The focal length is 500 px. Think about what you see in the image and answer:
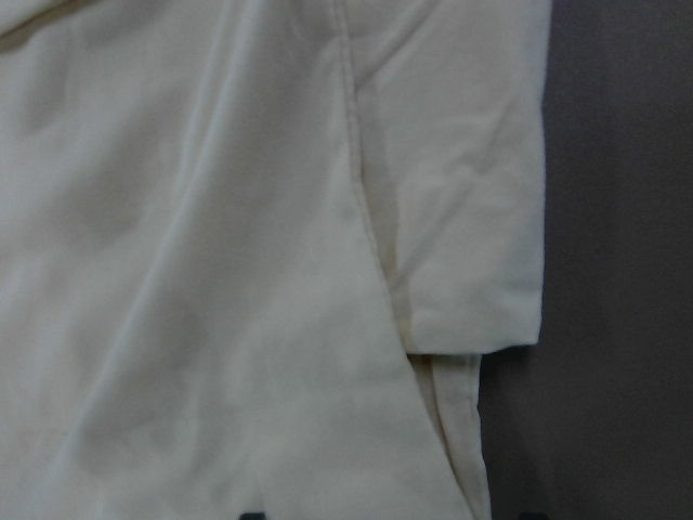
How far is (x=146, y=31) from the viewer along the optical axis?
15.6 centimetres

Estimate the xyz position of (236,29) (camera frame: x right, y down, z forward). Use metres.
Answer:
(-0.033, -0.068, 0.149)

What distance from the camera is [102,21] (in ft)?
0.523

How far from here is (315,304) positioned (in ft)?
0.509

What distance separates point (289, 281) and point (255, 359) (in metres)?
0.028

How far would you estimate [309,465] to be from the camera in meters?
0.159

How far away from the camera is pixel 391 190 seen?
5.79 inches

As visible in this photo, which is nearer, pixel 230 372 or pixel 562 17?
pixel 562 17

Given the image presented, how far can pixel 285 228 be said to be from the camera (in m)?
0.155

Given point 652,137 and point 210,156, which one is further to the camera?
point 210,156

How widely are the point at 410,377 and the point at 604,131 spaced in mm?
90

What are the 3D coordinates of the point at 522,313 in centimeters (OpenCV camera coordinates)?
(4.7, 1.5, 13.6)

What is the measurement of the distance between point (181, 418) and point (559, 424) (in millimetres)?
118

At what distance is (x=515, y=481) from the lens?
15.0 cm

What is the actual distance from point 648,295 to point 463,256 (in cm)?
5.3

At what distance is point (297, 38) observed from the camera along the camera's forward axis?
150 mm

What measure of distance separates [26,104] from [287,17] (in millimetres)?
96

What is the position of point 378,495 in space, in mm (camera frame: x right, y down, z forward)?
(9, 74, 155)

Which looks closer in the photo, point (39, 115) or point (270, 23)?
point (270, 23)

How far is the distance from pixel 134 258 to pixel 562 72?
14.4 centimetres

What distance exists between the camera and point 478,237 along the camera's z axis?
0.459ft
